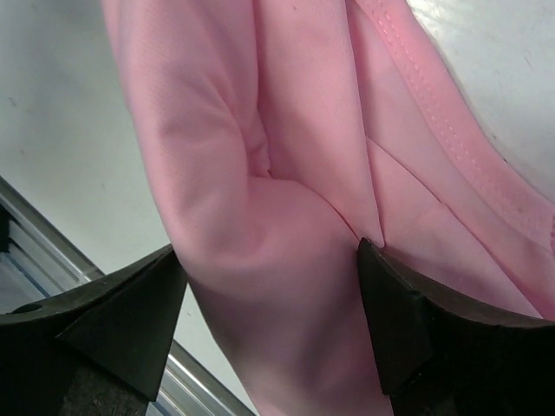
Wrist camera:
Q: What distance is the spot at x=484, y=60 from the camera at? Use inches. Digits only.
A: 4.5
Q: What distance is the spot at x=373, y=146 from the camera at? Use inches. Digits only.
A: 5.4
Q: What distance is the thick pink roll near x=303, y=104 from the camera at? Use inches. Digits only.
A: 5.3
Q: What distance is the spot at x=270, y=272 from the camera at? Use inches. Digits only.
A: 4.6
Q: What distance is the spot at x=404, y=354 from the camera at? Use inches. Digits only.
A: 3.6
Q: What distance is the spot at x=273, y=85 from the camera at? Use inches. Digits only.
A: 5.5
